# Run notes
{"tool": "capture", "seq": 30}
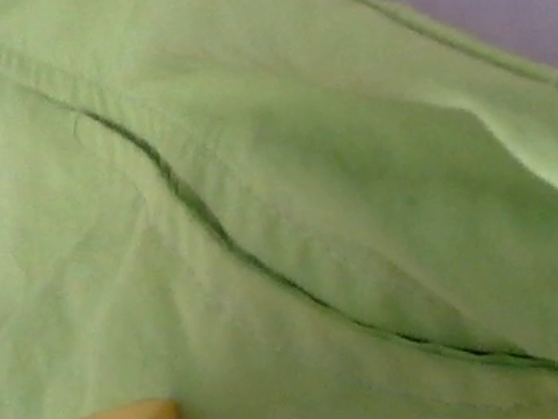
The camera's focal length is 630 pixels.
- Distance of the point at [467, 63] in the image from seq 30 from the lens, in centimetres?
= 8
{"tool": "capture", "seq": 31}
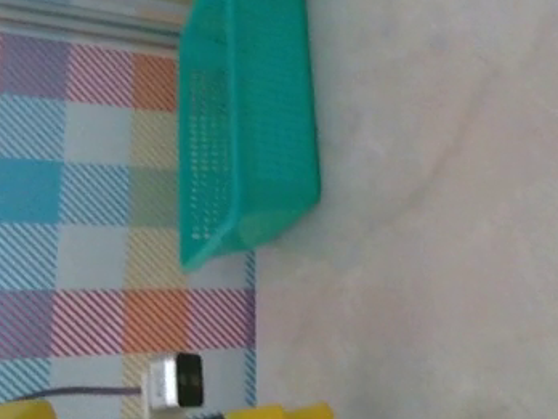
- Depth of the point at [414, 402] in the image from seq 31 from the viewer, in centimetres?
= 50
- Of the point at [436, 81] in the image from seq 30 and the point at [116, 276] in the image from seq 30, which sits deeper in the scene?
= point at [116, 276] in the image from seq 30
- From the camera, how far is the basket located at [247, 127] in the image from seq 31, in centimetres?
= 64
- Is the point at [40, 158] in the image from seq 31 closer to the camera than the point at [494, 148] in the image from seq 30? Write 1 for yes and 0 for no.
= 0
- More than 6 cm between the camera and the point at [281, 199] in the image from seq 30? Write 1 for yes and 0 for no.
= 1
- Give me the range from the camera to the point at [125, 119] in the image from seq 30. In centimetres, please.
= 12
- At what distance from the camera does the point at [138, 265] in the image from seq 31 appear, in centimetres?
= 92
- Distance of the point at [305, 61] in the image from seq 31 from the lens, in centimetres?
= 72
